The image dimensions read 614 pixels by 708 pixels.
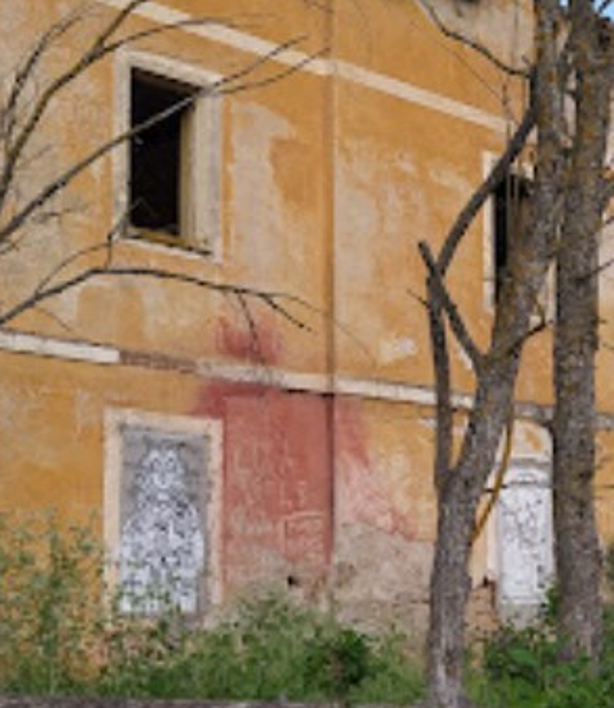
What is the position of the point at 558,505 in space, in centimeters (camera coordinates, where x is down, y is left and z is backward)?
(56, -93, -577)

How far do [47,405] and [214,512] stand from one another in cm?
162

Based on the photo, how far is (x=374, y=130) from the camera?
13291 mm

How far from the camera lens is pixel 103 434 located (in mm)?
11056

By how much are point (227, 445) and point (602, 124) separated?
20.9 feet

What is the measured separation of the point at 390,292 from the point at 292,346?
50.2 inches

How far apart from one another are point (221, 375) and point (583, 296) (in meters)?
6.21

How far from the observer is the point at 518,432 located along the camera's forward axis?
46.4 ft

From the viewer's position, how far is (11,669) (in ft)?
31.6

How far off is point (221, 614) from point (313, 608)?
85 centimetres

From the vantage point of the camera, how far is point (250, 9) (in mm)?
12505

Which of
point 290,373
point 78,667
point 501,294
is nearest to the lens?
point 501,294

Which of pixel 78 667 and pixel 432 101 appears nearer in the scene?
pixel 78 667

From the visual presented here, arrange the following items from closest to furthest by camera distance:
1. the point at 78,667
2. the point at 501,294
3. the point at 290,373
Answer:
the point at 501,294 < the point at 78,667 < the point at 290,373

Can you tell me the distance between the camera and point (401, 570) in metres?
12.8

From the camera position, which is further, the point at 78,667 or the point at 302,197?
the point at 302,197

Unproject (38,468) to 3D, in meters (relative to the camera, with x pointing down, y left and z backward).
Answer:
(0.76, 1.78, -10.63)

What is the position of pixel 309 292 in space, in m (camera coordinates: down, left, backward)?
(-0.50, -0.02, -12.63)

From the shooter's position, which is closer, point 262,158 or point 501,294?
point 501,294

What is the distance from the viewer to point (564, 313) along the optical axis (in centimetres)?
589

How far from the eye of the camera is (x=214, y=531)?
1157 centimetres

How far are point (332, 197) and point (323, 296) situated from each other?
822 millimetres

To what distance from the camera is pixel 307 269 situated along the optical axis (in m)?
12.7
